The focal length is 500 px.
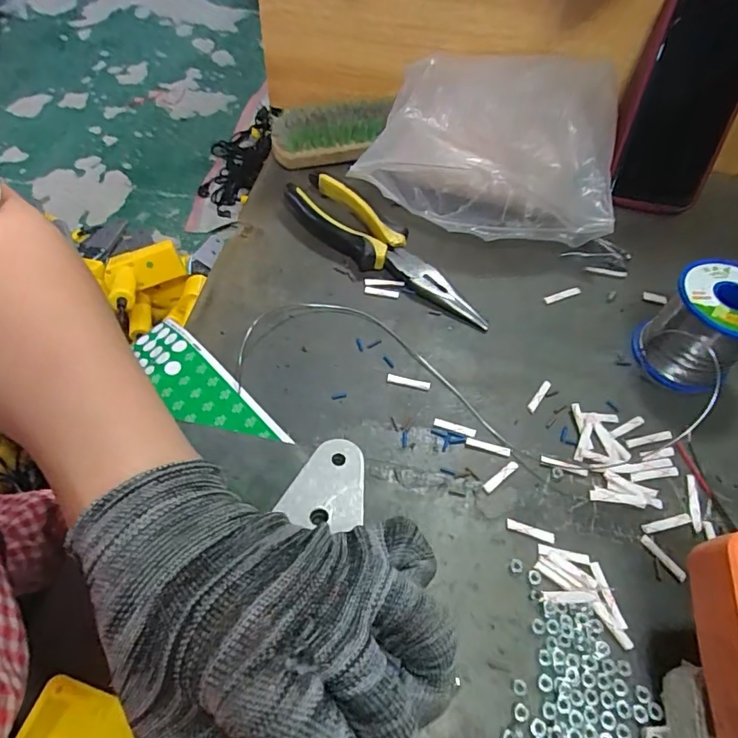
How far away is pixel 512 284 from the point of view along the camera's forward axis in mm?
401

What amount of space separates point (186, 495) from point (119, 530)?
2.5cm

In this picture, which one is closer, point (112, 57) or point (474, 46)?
point (474, 46)

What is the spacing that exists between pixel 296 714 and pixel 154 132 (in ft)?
6.744

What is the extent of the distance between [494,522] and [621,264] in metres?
0.252

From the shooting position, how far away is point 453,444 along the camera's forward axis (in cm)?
31.3

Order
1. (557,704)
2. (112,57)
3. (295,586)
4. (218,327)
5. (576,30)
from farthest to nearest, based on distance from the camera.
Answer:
(112,57), (576,30), (218,327), (557,704), (295,586)

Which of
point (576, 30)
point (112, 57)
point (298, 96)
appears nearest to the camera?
point (576, 30)

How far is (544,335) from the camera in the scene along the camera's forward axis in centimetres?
37.1

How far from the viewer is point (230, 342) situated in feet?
1.126

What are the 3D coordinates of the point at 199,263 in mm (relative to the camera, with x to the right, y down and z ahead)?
(-294, -183, 866)

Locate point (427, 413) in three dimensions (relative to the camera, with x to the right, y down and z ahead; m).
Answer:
(0.038, 0.029, 0.324)

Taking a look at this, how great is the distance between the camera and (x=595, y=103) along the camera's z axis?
0.417 metres

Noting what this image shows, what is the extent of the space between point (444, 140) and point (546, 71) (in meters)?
0.120

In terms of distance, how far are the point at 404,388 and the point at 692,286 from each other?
7.71 inches

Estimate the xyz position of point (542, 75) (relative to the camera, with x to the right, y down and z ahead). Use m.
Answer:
(0.146, -0.247, 0.421)

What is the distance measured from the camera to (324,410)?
32.2cm

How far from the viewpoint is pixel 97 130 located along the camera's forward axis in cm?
179.4

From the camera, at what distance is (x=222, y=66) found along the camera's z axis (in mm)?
2178

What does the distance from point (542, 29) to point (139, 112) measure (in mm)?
1969

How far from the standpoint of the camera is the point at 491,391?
0.341 m

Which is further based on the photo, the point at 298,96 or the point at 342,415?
the point at 298,96

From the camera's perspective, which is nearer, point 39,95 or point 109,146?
point 109,146
